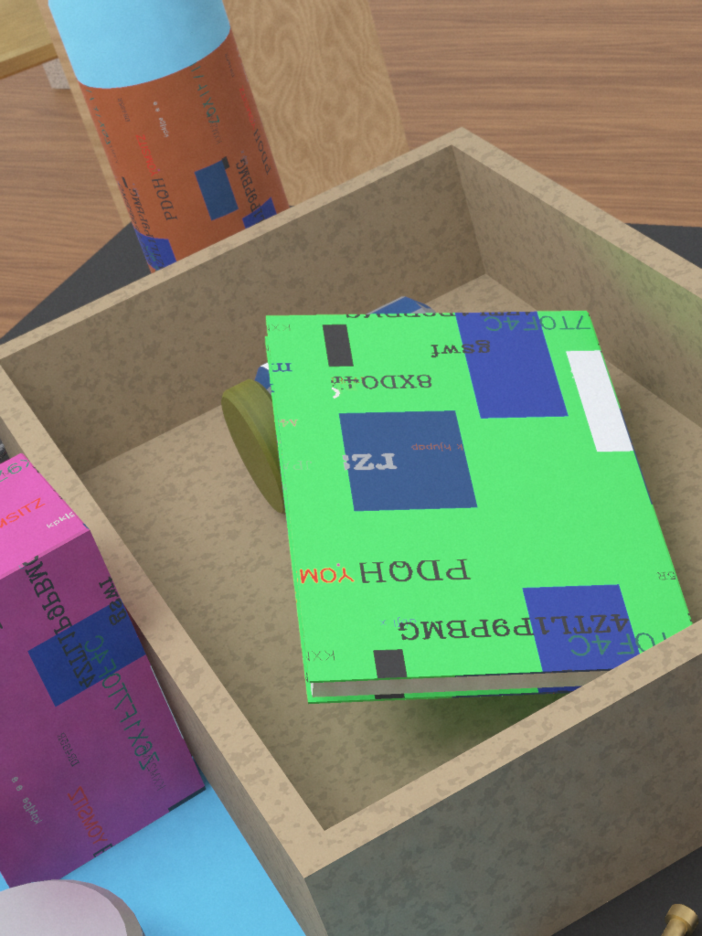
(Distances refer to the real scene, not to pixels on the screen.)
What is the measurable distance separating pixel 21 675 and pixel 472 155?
1.189 feet

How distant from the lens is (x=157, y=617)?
62.7cm

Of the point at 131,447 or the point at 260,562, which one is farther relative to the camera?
the point at 131,447

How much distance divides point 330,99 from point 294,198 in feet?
0.495

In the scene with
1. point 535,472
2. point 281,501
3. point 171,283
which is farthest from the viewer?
point 171,283

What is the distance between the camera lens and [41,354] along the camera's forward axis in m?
0.817

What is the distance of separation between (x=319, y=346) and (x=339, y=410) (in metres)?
0.040

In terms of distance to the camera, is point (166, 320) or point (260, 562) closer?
point (260, 562)

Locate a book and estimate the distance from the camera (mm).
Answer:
(462, 506), 663 mm

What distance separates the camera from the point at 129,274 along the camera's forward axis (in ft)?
3.321

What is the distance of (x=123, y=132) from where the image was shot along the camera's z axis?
843mm

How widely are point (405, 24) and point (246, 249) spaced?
253.5 cm

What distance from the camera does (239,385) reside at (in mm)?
761

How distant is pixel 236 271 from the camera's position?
2.759 ft

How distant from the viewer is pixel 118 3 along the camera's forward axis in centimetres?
80.3

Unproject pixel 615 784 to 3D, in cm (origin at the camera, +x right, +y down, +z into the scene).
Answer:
(8.0, 9.6, 55.1)

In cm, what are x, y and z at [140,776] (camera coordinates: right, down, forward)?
(-7.4, 10.9, 64.4)

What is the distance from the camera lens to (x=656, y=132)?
8.793 feet
